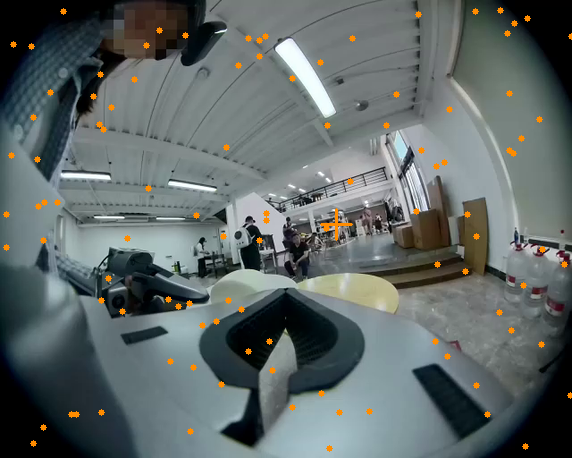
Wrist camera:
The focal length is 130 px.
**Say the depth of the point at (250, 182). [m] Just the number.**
3.77

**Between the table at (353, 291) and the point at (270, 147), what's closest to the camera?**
table at (353, 291)

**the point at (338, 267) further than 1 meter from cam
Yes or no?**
yes

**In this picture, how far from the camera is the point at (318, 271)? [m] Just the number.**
2.77

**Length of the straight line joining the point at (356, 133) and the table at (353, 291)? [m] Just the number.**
2.74

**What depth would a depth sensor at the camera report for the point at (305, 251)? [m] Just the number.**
2.89

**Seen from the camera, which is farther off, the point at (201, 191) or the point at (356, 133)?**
point at (201, 191)

